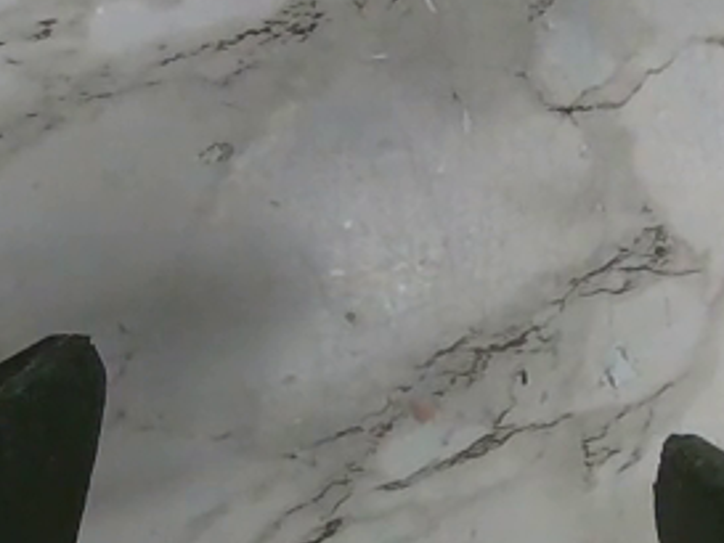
Estimate the distance that separates the point at [436, 374] and the point at [664, 67].
[A] 5.3 cm [B] 8.4 cm
=> B
I want to know how far the point at [603, 377] is from the point at [444, 112].
[A] 17.5 cm [B] 27.1 cm [C] 11.2 cm [D] 7.2 cm
=> D
How far is the point at [436, 374] from where the picture was taken?
[A] 40.7 cm [B] 21.7 cm
=> B
So which is further, the point at [714, 441] or the point at [444, 112]?
[A] the point at [714, 441] [B] the point at [444, 112]
=> A
